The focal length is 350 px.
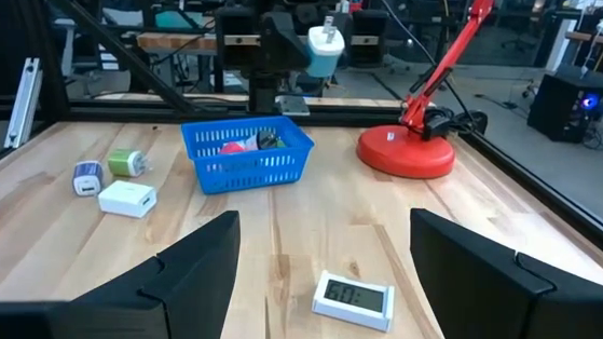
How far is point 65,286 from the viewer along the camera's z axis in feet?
0.956

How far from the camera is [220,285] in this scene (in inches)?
3.37

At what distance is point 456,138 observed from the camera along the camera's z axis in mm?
643

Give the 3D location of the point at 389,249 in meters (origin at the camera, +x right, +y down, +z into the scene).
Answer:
(0.090, 0.082, 0.360)

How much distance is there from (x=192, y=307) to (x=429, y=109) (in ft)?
1.937

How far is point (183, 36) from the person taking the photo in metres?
1.518

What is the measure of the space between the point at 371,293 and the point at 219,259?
23.3 cm

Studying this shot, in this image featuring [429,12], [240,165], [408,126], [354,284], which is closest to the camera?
[354,284]

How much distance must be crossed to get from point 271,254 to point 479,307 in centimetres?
28.3

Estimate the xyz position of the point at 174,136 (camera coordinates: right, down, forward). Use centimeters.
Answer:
(-21.1, -5.4, 57.9)

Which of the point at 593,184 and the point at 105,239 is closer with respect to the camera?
the point at 105,239

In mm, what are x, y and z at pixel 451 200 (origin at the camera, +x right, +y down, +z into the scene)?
(192, 39, 451)

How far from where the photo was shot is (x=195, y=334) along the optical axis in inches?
2.80

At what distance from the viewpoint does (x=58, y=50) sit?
1.870ft

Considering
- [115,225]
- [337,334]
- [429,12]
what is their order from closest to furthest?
[337,334], [115,225], [429,12]

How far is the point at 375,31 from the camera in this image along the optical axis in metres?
0.387

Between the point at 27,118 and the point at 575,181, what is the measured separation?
9.275 ft

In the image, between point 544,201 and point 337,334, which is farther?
point 544,201

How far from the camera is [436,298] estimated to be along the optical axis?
91 mm

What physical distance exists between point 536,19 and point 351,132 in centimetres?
483.2

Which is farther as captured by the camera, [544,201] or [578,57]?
[578,57]

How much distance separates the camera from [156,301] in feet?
0.187

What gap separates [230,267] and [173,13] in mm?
1832
